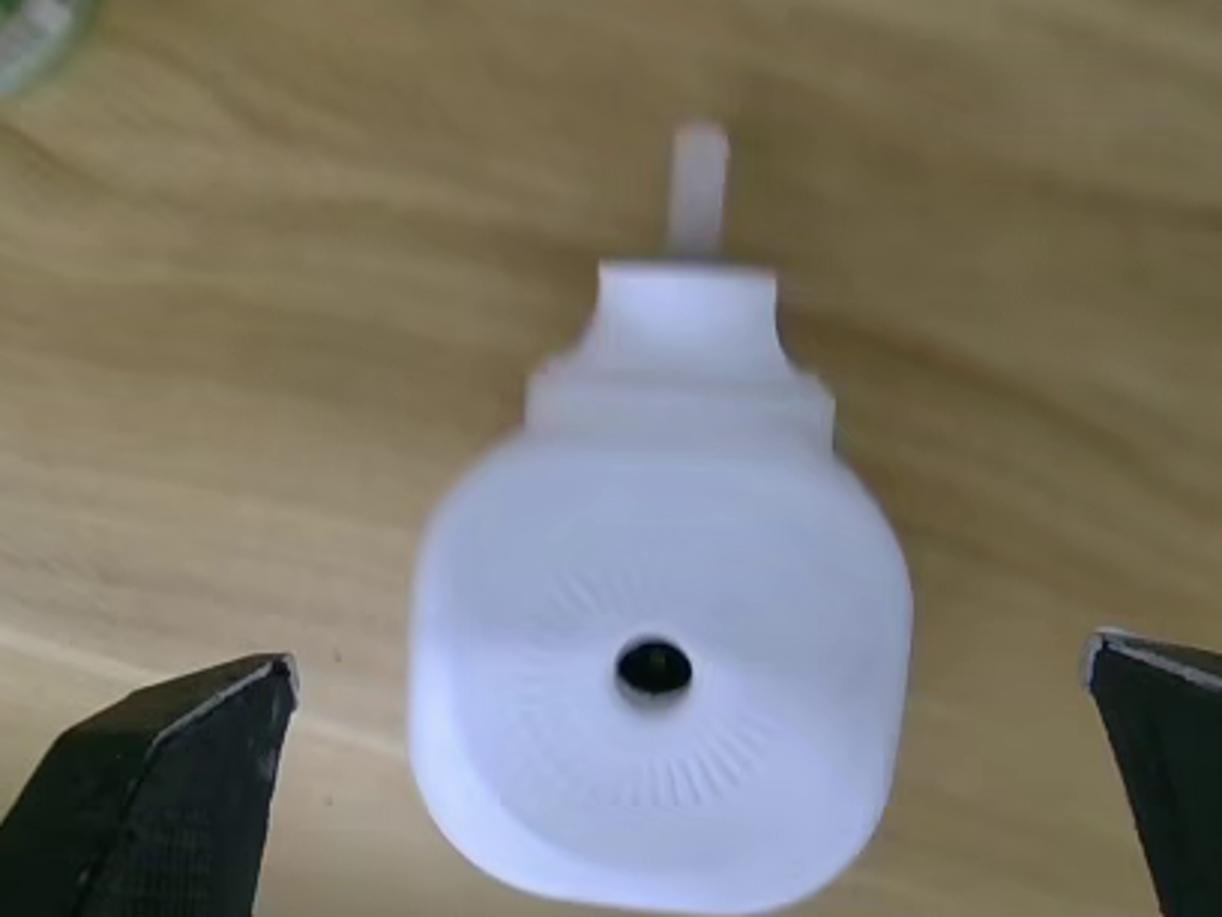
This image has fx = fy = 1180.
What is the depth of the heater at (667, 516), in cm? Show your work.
Actual size: about 4.8 cm
Opposite edges: (444, 496), (897, 537)
Apparent size = sqrt((897 - 444)^2 + (537 - 496)^2) = 455 px
Distance = focal length * actual size / apparent size = 1180 * 4.8 / 455 = 12.4 cm
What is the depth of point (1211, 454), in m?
0.153
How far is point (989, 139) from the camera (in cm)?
14.6
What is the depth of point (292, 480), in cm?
16.6
